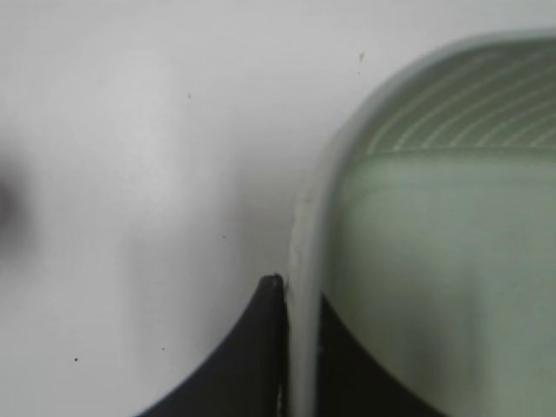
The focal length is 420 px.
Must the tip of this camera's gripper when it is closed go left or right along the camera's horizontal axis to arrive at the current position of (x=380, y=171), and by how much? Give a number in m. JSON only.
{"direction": "right", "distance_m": 0.041}

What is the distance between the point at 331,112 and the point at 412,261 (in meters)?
0.085

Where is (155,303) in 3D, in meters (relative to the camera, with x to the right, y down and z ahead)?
(-0.063, 0.054, 0.216)

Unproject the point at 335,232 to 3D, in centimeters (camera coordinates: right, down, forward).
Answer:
(2.3, 1.5, 17.8)

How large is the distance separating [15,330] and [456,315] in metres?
0.207

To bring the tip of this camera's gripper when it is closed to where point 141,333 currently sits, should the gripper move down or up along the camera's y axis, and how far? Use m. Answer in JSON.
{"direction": "down", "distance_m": 0.037}

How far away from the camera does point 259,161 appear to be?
0.710 ft

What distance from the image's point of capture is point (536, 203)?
0.630 ft

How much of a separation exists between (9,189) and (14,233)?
21 millimetres

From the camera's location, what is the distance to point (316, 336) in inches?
3.41

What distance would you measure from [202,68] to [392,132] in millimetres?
97

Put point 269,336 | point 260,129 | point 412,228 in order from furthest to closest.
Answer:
point 260,129
point 412,228
point 269,336

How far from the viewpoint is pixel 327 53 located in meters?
0.216

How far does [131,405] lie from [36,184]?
0.393ft

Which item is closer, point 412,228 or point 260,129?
point 412,228

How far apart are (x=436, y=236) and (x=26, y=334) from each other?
0.654 ft

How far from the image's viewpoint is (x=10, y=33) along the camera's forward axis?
201 mm

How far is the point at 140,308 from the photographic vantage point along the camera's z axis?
21.6cm

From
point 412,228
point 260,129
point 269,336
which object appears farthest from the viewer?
point 260,129

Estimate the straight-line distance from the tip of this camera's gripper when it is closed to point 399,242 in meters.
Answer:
0.079

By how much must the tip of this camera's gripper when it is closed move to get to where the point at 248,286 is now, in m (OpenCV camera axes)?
(-0.019, 0.014, 0.100)

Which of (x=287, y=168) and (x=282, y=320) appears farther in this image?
(x=287, y=168)

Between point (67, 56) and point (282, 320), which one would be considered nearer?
point (282, 320)

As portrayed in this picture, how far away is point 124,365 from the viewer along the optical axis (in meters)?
0.217

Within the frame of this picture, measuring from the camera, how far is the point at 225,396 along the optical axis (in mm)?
66

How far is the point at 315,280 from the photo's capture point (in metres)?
0.176

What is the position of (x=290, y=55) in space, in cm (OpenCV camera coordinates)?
(0.5, -7.1, 21.4)
